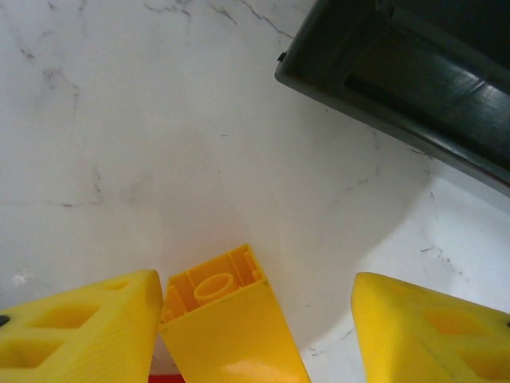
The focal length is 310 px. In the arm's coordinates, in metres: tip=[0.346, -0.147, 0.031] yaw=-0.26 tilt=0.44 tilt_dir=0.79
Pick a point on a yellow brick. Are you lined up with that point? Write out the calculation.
Yellow brick: at (227, 320)
Spot straight below the gripper: (257, 287)
Offset right in the picture ~ -0.011 m
Offset up in the picture ~ -0.003 m
Picture right, in the arm's axes = (cos(yaw), sin(yaw)) = (cos(-0.26), sin(-0.26)) = (0.966, -0.257)
Picture up, in the arm's axes = (-sin(yaw), cos(yaw)) = (0.257, 0.966)
Move = offset right * picture right + offset up * picture up = -0.011 * (0.966, -0.257) + (-0.003) * (0.257, 0.966) = (-0.011, 0.000) m
Goal = tip + move = (0.346, -0.147) + (-0.011, 0.000) = (0.335, -0.147) m
Length of the move = sqrt((-0.011)**2 + 0.000**2) = 0.011 m
Lined up (within 0.02 m)? 0.011 < 0.02, so yes
